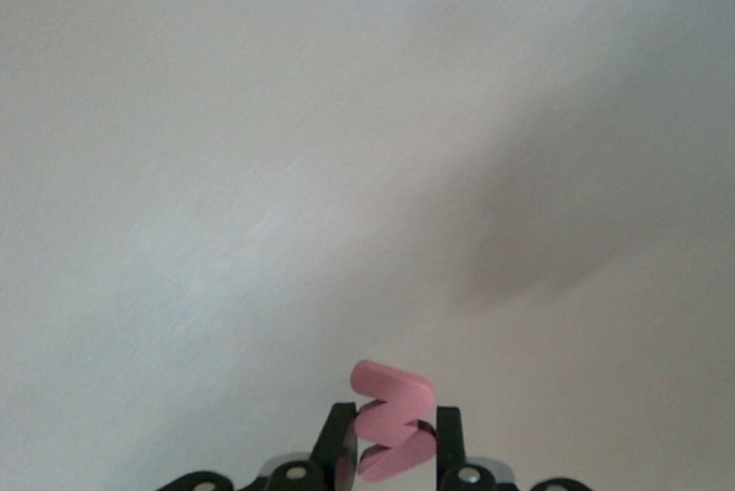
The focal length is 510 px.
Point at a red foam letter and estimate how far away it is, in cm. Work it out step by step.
Location: (389, 391)
Edge pixels: (390, 367), (399, 473)
Apparent size = √((399 - 390)² + (473 - 367)²) = 106 px
Real size ≈ 3.1 cm
Depth = focal length · real size / apparent size = 510 · 3.1 / 106 = 14.9 cm
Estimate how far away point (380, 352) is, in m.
0.234
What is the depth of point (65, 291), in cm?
22.9
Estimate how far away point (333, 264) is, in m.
0.223
